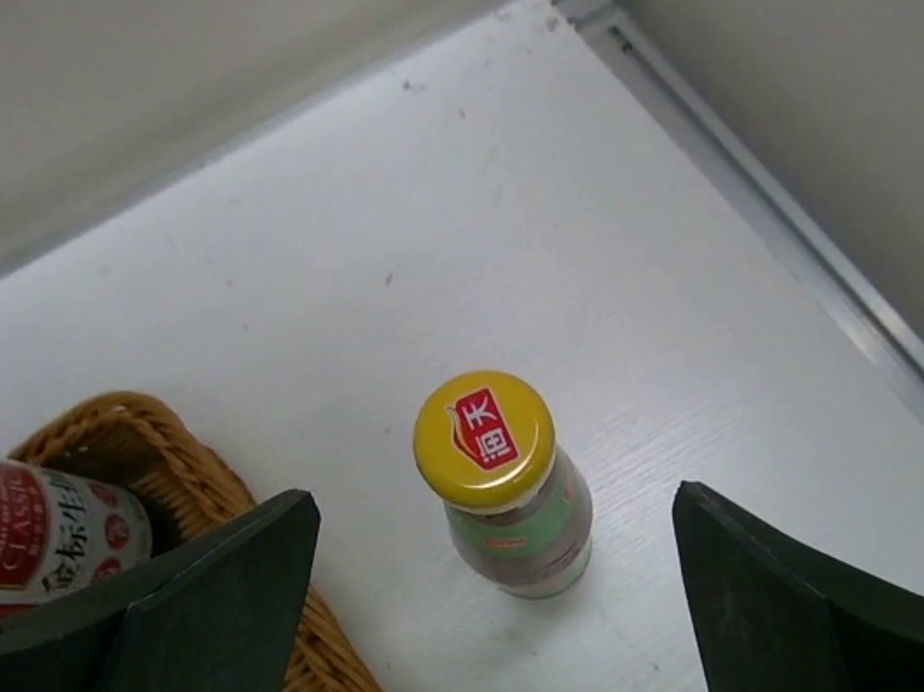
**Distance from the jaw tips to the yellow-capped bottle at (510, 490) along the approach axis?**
I'd say 0.6 centimetres.

